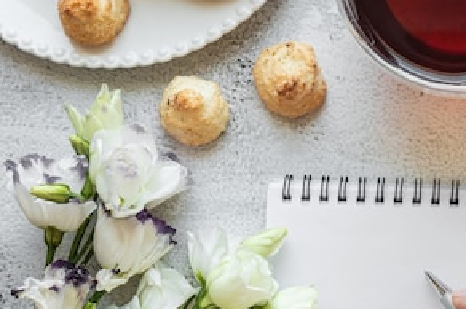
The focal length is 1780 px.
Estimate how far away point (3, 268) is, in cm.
84.5
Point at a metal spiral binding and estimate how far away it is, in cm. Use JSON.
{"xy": [430, 193], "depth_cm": 82.7}
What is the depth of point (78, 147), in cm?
79.9
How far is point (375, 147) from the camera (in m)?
0.833
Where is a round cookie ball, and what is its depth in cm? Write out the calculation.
Pixel: (289, 78)
Opposite edges: (273, 45), (307, 112)
Size in the image = √((307 - 273)² + (112 - 45)²) = 75 px
Physical size ≈ 3.4 cm
Depth = focal length × physical size / size in the image = 1780 × 3.4 / 75 = 80.7 cm
